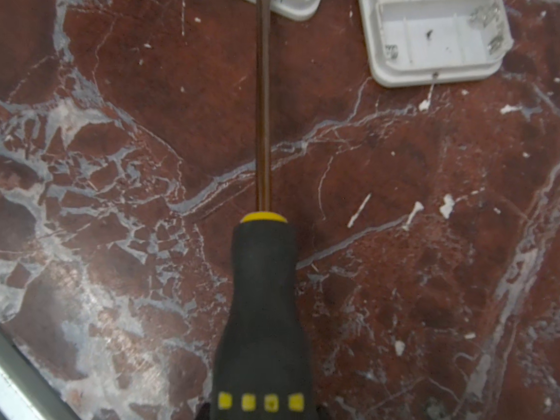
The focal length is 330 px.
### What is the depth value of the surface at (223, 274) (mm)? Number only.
122

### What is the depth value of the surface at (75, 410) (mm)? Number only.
107

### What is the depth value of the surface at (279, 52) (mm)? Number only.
143

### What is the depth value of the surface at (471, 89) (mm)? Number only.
149

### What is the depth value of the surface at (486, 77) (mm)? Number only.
147

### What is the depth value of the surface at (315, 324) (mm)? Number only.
122

